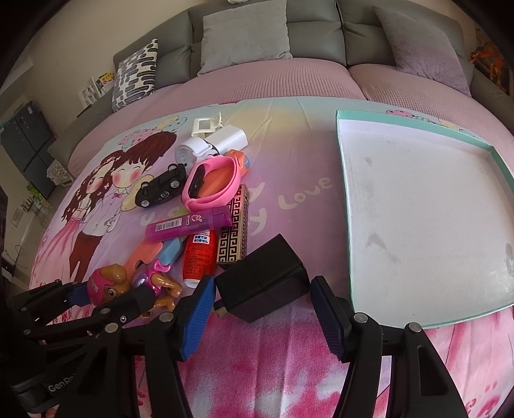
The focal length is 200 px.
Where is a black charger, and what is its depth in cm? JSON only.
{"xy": [262, 285], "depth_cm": 10.4}
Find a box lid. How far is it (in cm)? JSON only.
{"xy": [418, 206], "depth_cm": 14.2}
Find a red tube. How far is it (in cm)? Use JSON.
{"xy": [199, 254], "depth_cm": 15.2}
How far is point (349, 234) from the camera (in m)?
0.12
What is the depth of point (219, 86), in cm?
46.4
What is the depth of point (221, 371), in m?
0.11
